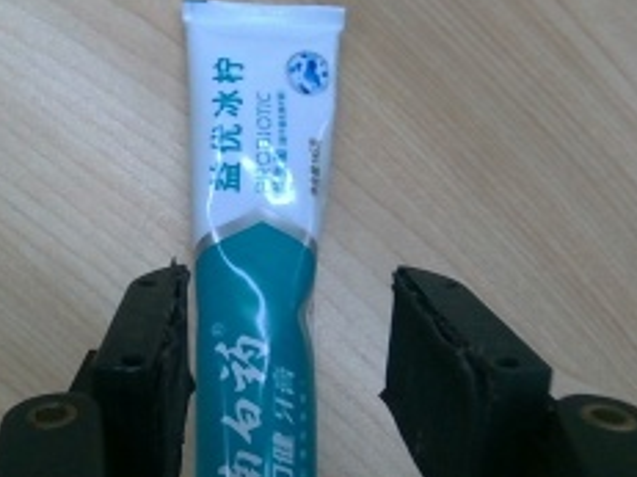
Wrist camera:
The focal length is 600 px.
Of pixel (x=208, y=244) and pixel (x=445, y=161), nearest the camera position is pixel (x=208, y=244).
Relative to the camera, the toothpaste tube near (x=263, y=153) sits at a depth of 16.0 centimeters.
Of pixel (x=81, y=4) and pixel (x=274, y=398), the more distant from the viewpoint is pixel (x=81, y=4).
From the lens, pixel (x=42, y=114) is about 16.6 centimeters away.
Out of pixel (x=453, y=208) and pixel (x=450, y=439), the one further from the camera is pixel (x=453, y=208).
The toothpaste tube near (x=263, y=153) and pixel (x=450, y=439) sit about 10.0 centimeters from each other.
